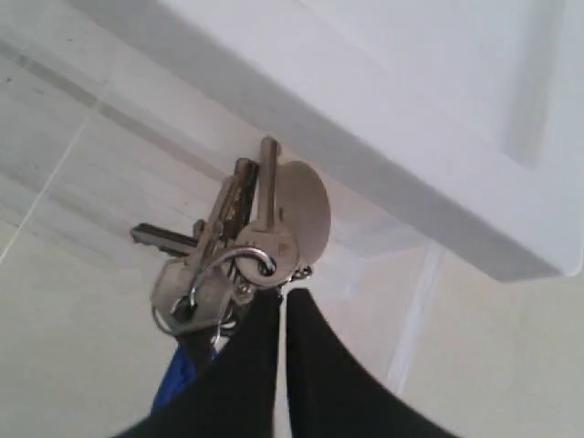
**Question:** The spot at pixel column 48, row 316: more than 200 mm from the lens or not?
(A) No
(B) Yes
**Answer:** B

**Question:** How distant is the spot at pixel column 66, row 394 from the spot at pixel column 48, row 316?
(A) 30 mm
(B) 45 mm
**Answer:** B

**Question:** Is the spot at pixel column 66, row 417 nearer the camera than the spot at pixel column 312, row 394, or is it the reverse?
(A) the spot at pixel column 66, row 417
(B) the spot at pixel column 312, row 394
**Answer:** B

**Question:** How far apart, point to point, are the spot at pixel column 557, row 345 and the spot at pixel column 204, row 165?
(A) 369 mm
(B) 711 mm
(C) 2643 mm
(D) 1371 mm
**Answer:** A

